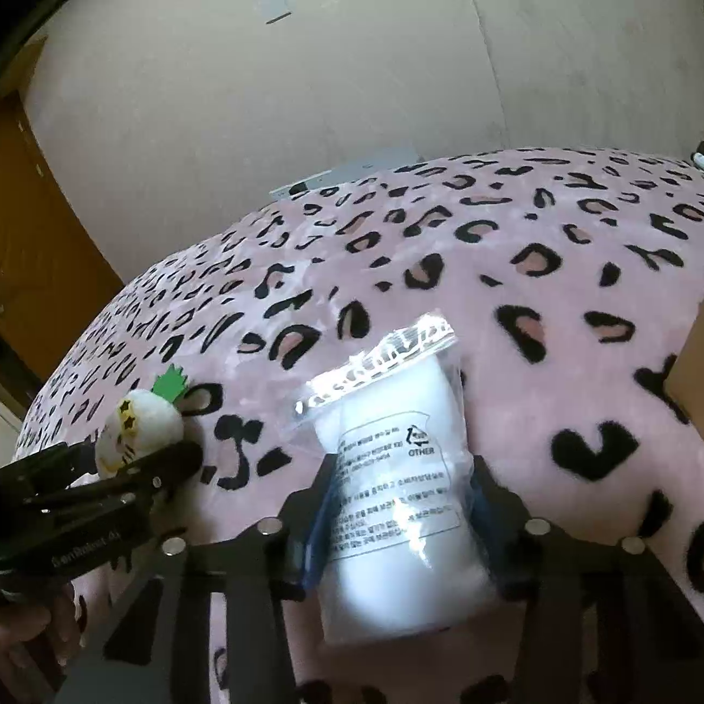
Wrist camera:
estimated width of the printed label at 392,470 ... 3.4 cm.
Euclidean the plush toy at 145,421–the printed label at 392,470 ... 13.1 cm.
the printed label at 392,470 vs the plush toy closest ... The printed label.
